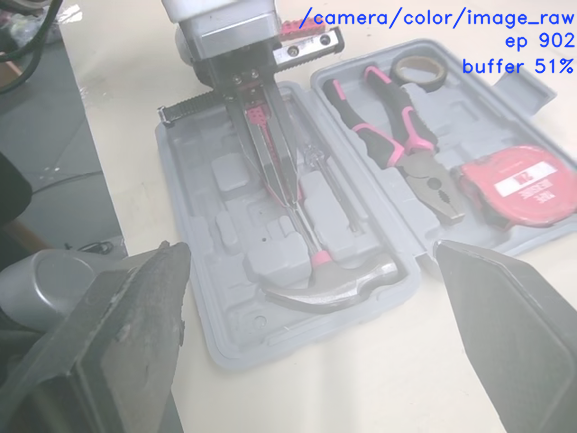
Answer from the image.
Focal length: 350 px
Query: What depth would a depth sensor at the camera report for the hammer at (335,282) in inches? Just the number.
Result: 7.9
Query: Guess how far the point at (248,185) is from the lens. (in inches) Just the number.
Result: 9.5
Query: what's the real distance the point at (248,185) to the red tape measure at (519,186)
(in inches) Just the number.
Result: 6.9
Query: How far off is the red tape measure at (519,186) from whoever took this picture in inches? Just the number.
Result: 8.6
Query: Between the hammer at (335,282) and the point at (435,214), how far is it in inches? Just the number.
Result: 2.9
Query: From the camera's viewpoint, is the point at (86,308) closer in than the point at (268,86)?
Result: Yes
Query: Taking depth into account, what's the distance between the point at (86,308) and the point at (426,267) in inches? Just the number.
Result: 7.4
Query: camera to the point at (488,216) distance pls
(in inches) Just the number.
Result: 8.5
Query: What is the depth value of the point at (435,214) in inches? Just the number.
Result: 8.4
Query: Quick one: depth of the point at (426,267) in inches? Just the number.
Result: 8.1
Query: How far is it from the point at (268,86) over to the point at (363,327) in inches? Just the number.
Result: 6.2
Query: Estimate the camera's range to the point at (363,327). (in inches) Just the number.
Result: 8.0
